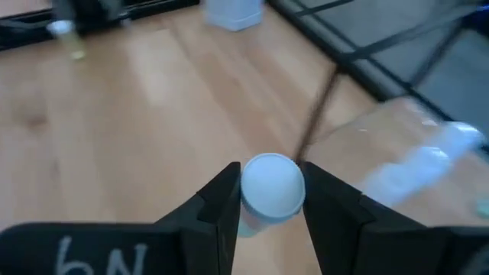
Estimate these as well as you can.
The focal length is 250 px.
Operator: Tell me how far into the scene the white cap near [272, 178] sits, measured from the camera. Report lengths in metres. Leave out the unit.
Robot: 0.097
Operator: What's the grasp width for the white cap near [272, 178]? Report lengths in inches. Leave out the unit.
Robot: 1.0
